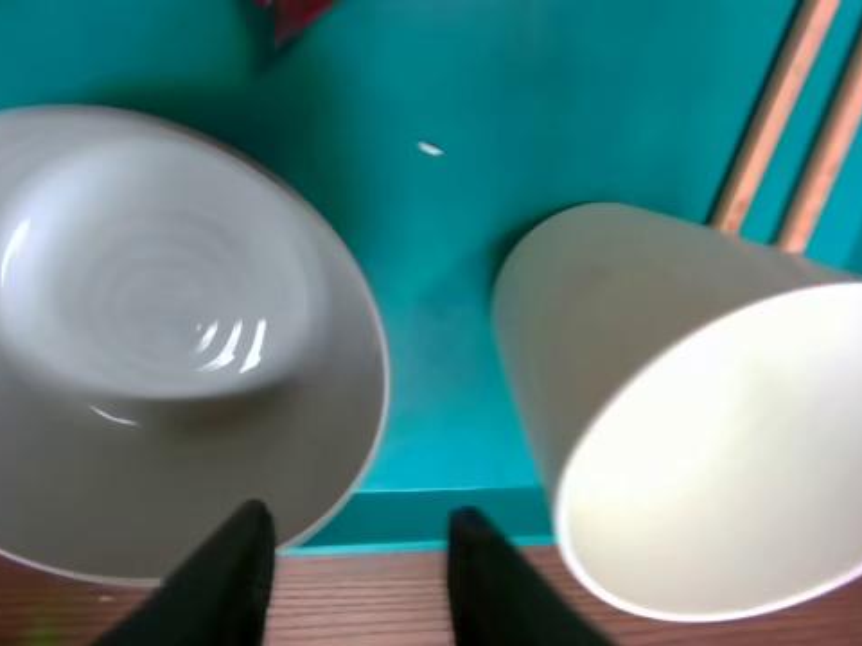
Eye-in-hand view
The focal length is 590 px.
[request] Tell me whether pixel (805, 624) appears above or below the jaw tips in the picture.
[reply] Below.
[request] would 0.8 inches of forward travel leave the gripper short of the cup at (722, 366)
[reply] Yes.
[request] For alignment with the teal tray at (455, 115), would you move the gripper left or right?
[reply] right
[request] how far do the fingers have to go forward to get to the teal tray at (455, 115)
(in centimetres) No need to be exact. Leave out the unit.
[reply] 9
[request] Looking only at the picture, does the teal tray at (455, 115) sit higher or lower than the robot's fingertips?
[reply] Higher.
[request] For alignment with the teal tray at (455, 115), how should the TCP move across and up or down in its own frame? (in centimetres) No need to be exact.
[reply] right by 2, up by 5
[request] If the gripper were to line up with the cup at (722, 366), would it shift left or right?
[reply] right
